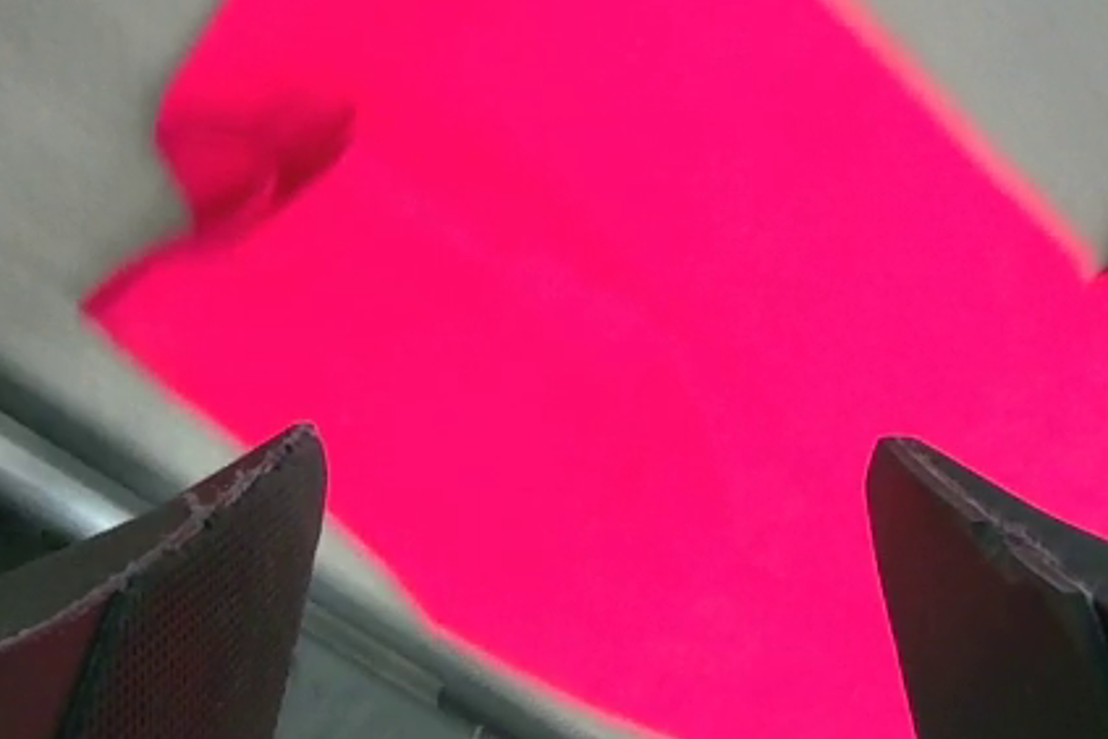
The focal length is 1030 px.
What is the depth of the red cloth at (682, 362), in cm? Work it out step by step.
True span ≈ 29.9 cm
Edges: (515, 668), (869, 22)
Span in the image = √((869 - 515)² + (668 - 22)²) = 737 px
Distance = focal length × true span / span in the image = 1030 × 29.9 / 737 = 41.8 cm
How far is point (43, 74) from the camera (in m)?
0.29
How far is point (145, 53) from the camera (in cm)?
30.1
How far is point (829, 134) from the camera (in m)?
0.42
